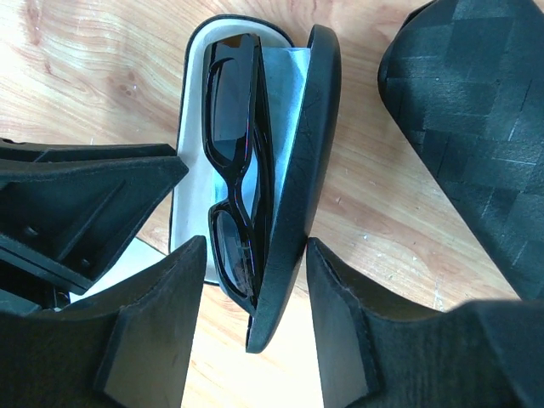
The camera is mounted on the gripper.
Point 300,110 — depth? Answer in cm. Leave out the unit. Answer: 11.8
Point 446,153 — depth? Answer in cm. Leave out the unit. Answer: 13.5
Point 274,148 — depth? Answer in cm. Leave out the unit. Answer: 15.5
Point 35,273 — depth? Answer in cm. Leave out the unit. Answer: 14.8
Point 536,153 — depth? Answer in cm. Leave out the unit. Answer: 12.0
